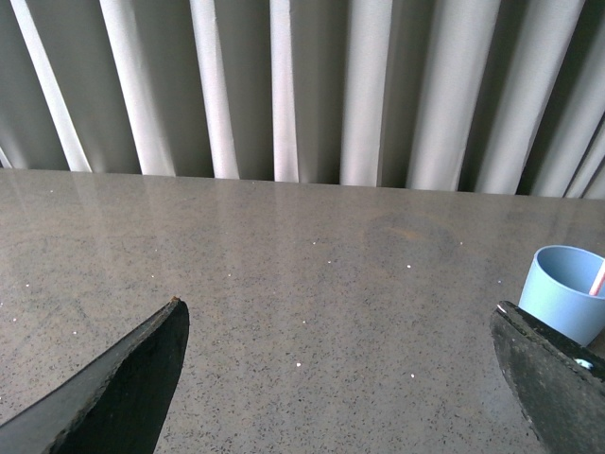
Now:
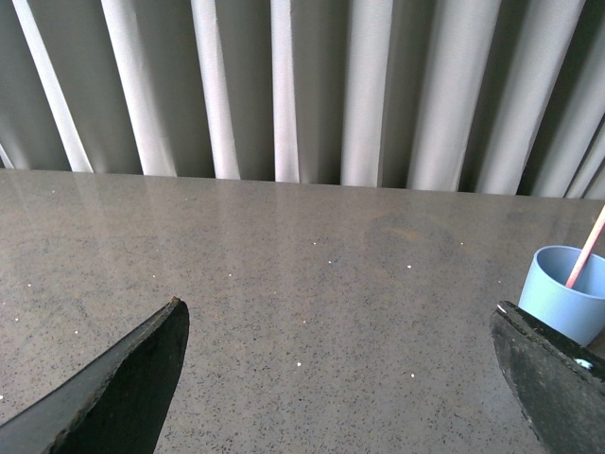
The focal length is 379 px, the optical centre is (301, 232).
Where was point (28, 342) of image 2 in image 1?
[26, 343]
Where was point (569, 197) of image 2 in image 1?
[568, 196]
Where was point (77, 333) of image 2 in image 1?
[75, 333]
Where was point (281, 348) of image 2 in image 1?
[280, 348]
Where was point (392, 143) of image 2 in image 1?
[392, 142]
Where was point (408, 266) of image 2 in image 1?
[408, 266]
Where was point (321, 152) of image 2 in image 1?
[321, 152]
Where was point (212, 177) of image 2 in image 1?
[211, 176]
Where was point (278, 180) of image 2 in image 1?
[277, 179]
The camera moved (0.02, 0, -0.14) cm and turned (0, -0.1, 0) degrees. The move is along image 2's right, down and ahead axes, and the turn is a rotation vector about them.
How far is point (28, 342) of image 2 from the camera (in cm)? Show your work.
Match in image 1: (26, 343)
Lens distortion: small
Without the rotation = (26, 343) rotated by (0, 0.1, 0) degrees = (27, 343)
Shift in x = 27 - 28 = -1 px, too small to triangulate
Depth ≈ 40.3 cm
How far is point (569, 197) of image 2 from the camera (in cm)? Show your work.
Match in image 1: (568, 196)
Lens distortion: small
Without the rotation = (568, 196) rotated by (0, 0.1, 0) degrees = (569, 196)
Shift in y = 196 - 197 = -1 px, too small to triangulate
Depth ≈ 71.4 cm
